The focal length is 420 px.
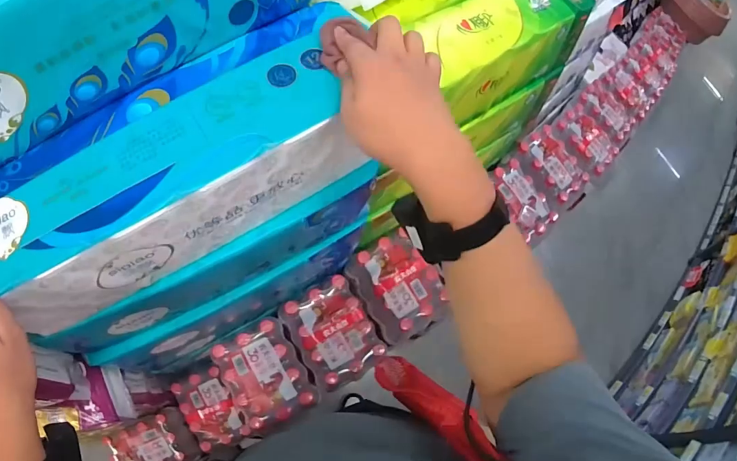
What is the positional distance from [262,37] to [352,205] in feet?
0.896

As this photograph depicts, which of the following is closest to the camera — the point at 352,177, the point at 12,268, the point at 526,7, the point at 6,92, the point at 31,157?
the point at 6,92

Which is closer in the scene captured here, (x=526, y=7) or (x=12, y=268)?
(x=12, y=268)

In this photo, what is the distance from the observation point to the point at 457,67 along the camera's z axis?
1.938 feet

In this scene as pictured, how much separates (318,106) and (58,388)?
0.536 m

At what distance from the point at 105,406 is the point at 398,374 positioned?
53.2cm

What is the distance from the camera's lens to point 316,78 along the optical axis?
398 mm

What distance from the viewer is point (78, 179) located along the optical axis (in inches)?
12.85

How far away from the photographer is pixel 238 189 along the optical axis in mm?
386

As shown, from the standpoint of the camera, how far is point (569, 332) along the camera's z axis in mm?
363

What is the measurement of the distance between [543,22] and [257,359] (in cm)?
88.1

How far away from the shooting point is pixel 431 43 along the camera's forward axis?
0.601m

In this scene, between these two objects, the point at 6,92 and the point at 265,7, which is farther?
the point at 265,7

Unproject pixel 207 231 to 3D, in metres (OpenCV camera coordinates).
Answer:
(-0.171, 0.004, 0.430)

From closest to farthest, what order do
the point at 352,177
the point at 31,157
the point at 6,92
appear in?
1. the point at 6,92
2. the point at 31,157
3. the point at 352,177

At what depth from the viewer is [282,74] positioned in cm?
39.4

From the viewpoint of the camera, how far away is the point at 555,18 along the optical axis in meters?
0.682

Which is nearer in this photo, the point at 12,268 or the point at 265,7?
the point at 12,268

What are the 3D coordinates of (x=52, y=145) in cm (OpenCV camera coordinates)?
(-32.0, -7.7, 33.7)

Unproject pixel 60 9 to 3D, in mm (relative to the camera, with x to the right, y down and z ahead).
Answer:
(-250, -180, 245)

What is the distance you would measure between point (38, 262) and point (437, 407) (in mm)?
438

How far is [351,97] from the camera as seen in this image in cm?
35.1

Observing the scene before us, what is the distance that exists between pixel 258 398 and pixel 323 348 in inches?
7.10
